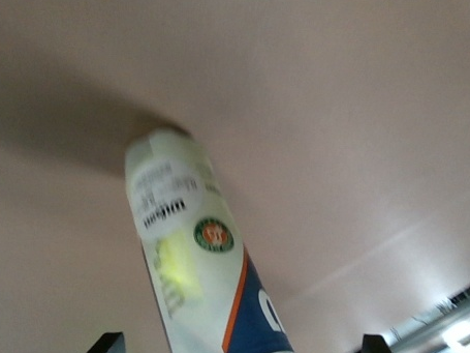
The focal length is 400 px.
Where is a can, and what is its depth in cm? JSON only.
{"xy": [231, 351], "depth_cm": 23.2}
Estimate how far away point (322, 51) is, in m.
0.342
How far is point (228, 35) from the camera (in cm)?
29.6
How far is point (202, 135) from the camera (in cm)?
36.1
